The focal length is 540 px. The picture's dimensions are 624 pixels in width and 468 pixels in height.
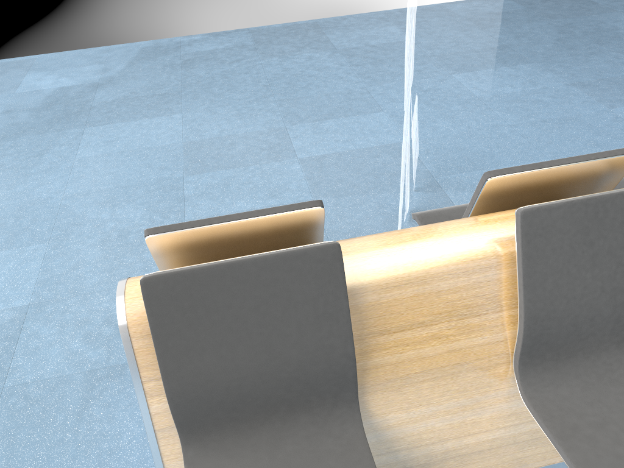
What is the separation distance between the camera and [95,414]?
6.71 feet

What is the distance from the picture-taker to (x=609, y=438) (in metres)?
1.40

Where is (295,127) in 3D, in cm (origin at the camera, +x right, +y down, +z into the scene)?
(-12, -76, 388)

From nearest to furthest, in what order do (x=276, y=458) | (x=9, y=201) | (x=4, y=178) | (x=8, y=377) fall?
1. (x=276, y=458)
2. (x=8, y=377)
3. (x=9, y=201)
4. (x=4, y=178)

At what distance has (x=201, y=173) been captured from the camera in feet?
11.3

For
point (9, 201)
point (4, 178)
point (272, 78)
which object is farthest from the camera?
point (272, 78)

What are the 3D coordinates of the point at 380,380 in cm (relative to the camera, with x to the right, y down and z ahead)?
(19, 41, 153)

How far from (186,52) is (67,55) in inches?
50.4

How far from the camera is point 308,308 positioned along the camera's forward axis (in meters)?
1.36

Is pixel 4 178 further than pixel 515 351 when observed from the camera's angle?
Yes

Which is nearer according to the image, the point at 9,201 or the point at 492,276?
the point at 492,276

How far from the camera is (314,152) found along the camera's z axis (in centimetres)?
357

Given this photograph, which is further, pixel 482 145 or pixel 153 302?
pixel 482 145

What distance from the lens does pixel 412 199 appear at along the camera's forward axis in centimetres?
305

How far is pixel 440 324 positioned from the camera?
1510 mm

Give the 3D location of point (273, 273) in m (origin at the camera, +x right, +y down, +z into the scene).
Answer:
(-0.09, 0.10, 1.32)

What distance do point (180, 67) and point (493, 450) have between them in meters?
4.44

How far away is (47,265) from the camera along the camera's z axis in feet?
9.15

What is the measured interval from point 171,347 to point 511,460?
1.12 meters

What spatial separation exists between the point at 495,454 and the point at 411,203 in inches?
62.9

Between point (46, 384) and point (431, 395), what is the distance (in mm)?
1546

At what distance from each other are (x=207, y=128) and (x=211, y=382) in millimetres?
2882

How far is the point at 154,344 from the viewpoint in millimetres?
1315
